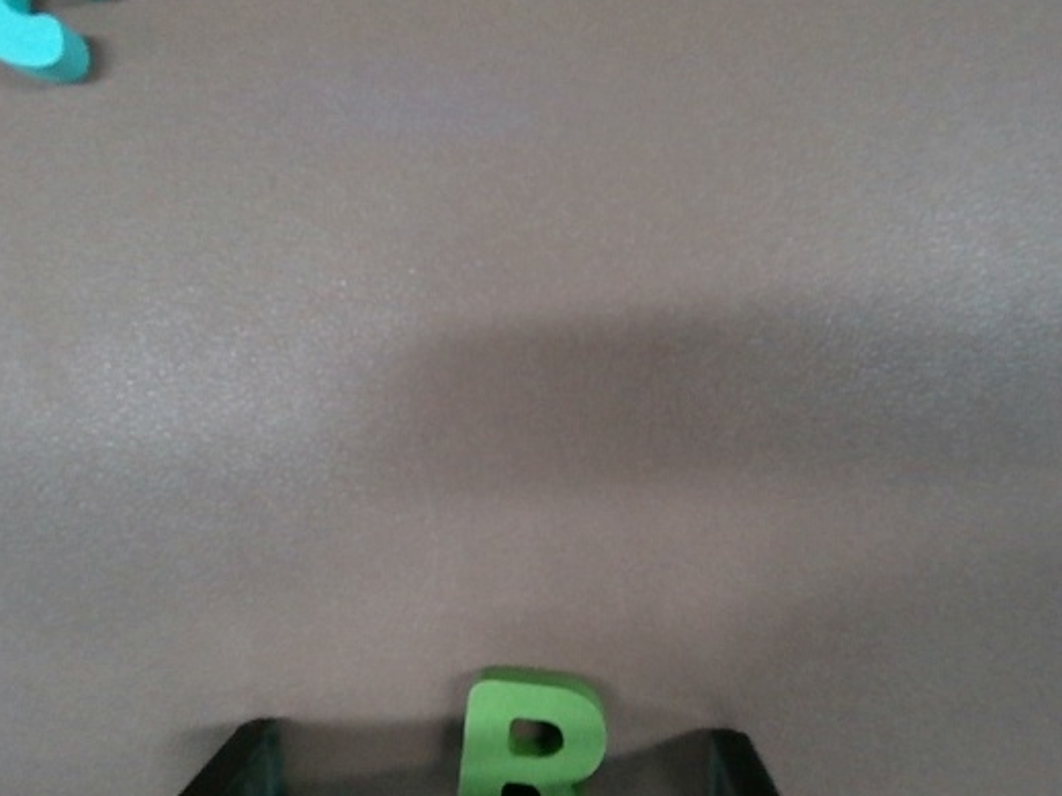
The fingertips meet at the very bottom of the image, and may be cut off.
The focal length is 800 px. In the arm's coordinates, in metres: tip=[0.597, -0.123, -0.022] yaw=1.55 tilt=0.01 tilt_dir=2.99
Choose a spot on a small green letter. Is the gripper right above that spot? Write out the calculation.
Small green letter: pixel (535, 723)
Going straight down, the gripper lands at: (494, 775)
Offset right in the image ≈ 0.010 m
Offset up in the image ≈ 0.018 m
Image right, in the arm's axes = (cos(yaw), sin(yaw)) = (cos(1.55), sin(1.55)) = (0.021, 1.000)
Image up, in the arm's axes = (-sin(yaw), cos(yaw)) = (-1.000, 0.021)
Move = offset right × image right + offset up × image up = 0.010 × (0.021, 1.000) + 0.018 × (-1.000, 0.021) = (-0.018, 0.010) m
New position = tip + move = (0.597, -0.123) + (-0.018, 0.010) = (0.579, -0.113) m
Length of the move = √((-0.018)² + 0.010²) = 0.021 m
Lined up (within 0.02 m)? 0.021 ≥ 0.02, so no
